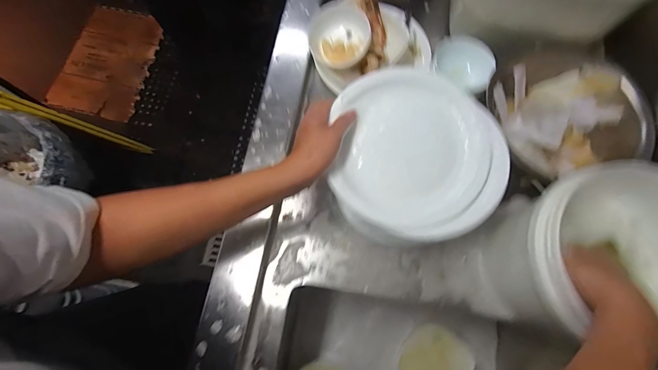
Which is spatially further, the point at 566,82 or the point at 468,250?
the point at 566,82

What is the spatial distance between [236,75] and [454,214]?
154.9 centimetres

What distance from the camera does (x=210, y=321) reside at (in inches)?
19.36

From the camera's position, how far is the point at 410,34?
25.76 inches

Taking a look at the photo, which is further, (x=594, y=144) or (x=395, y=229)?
(x=594, y=144)

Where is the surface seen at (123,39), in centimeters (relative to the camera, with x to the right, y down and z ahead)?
(-111.0, -78.5, 175.2)

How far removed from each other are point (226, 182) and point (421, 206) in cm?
25.5

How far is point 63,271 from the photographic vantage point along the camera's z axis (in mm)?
302

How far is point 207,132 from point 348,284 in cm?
128.8

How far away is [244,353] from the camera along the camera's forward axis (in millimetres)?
491

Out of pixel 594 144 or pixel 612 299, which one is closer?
pixel 612 299

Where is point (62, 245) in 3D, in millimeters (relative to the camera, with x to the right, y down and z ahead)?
(-244, 55, 300)

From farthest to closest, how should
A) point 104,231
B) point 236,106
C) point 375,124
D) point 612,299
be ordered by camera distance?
point 236,106 → point 375,124 → point 104,231 → point 612,299

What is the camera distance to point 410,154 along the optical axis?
0.462 meters

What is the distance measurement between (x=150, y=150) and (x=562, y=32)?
1522 millimetres

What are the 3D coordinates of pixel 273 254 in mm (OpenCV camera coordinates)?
(-92, 117, 549)

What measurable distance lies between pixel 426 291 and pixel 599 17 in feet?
1.771

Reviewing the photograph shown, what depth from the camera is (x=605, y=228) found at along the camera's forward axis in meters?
0.472

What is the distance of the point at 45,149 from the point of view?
0.947 metres

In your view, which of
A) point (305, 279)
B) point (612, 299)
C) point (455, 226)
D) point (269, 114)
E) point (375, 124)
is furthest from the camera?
point (269, 114)

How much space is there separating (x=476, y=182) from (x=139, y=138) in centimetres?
159.5

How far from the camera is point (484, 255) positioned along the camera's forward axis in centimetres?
53.5

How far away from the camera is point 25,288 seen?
27.5 cm
